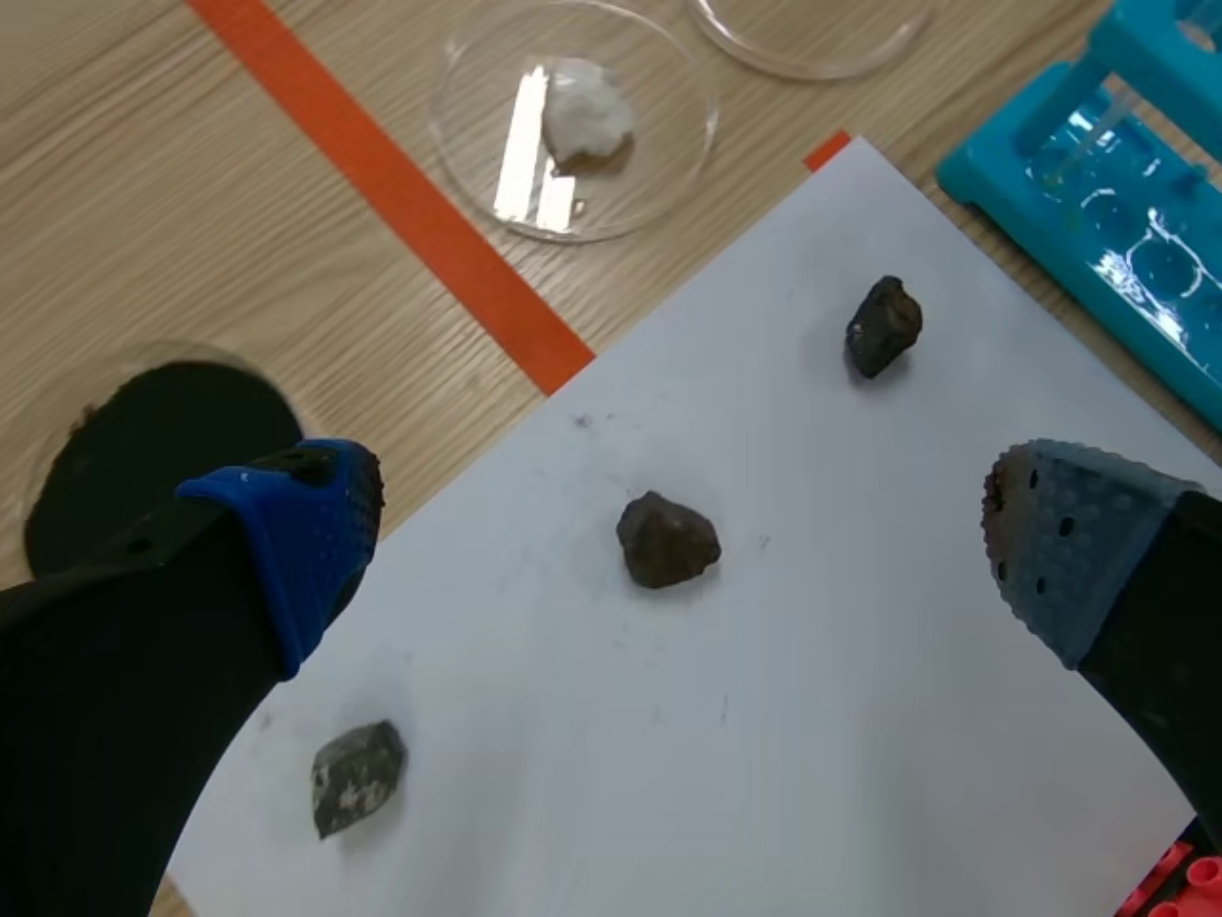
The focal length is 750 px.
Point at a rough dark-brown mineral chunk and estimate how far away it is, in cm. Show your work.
Pixel: (669, 539)
Opposite edges: (652, 491), (682, 581)
Size in pixels = √((682 − 652)² + (581 − 491)²) = 95 px
True size ≈ 2.6 cm
Distance = focal length × true size ÷ size in pixels = 750 × 2.6 ÷ 95 = 20.5 cm
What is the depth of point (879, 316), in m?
0.214
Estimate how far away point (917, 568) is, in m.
0.217
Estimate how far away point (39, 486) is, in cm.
21.2
